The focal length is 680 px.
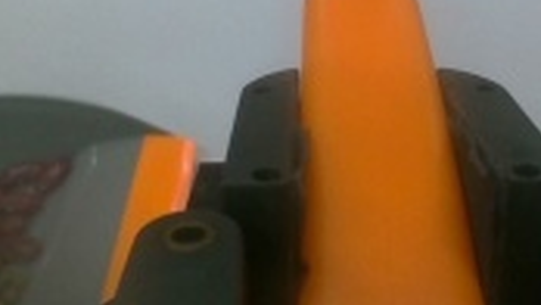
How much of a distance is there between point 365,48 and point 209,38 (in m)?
0.172

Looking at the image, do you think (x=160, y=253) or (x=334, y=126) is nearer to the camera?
(x=160, y=253)

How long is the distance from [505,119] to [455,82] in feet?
0.076

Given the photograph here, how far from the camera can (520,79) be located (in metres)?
0.236

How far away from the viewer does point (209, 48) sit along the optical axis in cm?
27.7

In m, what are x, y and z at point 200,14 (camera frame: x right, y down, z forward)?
(-0.031, -0.062, 0.298)

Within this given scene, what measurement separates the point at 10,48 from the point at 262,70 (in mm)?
118

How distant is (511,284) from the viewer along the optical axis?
80mm

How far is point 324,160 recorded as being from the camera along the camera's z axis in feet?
0.309

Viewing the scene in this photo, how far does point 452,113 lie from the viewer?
0.100m

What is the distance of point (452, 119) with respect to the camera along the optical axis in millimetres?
99

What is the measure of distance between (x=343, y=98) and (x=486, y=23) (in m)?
0.179

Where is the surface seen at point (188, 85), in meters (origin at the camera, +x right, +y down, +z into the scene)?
(-0.031, -0.026, 0.261)

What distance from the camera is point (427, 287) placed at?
80 millimetres

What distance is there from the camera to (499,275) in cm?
8.0

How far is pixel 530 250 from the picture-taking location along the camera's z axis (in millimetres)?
78

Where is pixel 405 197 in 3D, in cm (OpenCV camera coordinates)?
(1.8, 0.6, 8.8)
